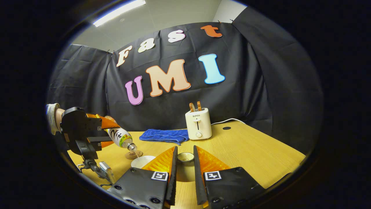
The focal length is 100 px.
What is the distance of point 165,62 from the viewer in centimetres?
80.3

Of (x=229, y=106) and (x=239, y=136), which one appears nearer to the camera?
(x=239, y=136)

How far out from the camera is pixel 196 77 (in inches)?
29.85

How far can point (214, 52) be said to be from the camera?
0.70 meters

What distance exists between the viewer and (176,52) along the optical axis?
2.575 feet

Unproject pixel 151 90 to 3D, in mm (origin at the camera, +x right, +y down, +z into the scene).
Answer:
(-337, -178, 835)

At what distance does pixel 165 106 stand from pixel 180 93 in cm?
18.9

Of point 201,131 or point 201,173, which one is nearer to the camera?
point 201,173

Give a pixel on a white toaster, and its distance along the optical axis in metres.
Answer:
(198, 123), 0.455 metres

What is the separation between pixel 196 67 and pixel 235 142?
71.6cm

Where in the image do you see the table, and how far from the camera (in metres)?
(246, 150), 0.255 metres

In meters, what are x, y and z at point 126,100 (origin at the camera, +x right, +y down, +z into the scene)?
(-0.674, -0.088, 0.902)

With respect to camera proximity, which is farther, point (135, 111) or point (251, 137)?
point (135, 111)

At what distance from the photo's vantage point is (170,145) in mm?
453

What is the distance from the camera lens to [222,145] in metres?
0.35

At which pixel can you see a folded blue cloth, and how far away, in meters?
[165,135], 0.530 meters

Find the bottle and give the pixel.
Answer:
(121, 137)

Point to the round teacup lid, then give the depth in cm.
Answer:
(185, 157), 11.4 cm

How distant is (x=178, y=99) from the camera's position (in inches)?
31.40

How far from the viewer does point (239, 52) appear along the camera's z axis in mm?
578

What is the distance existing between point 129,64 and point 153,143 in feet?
3.56

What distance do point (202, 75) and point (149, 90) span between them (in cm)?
51.4
